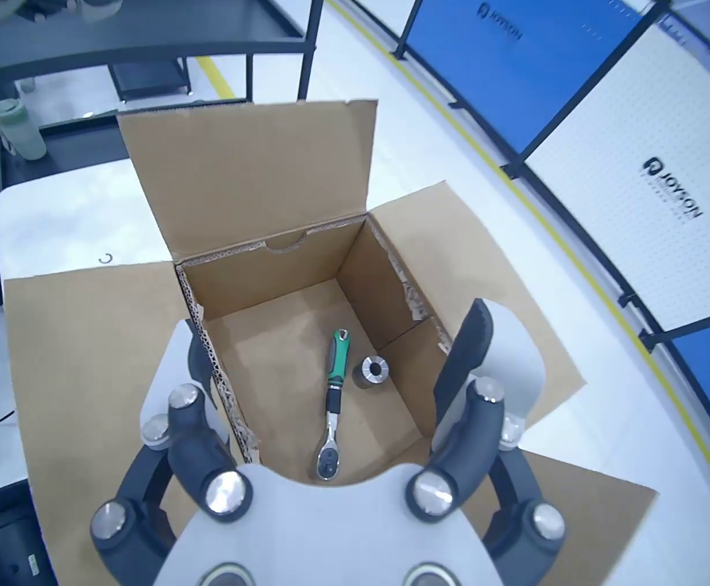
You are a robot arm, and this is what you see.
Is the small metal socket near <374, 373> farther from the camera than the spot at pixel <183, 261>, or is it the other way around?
As for the small metal socket near <374, 373> and the spot at pixel <183, 261>, the farther away is the small metal socket near <374, 373>.
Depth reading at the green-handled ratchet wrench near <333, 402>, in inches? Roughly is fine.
The distance from the camera to the green-handled ratchet wrench near <333, 402> is 15 inches.
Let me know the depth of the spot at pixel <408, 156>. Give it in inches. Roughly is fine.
From the viewpoint of this photo, the spot at pixel <408, 156> is 70 inches away.
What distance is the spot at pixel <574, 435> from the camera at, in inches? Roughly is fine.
The estimated depth of the spot at pixel <574, 435> from the camera is 48 inches.
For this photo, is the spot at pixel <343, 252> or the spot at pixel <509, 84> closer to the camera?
Of the spot at pixel <343, 252> and the spot at pixel <509, 84>, the camera is closer to the spot at pixel <343, 252>.
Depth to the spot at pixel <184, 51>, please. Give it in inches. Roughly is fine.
The camera is separated from the spot at pixel <184, 51> by 19 inches.
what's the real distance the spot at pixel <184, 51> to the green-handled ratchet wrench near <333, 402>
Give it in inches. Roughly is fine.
The straight-line distance between the spot at pixel <184, 51> and the green-handled ratchet wrench near <333, 402> is 27 inches.
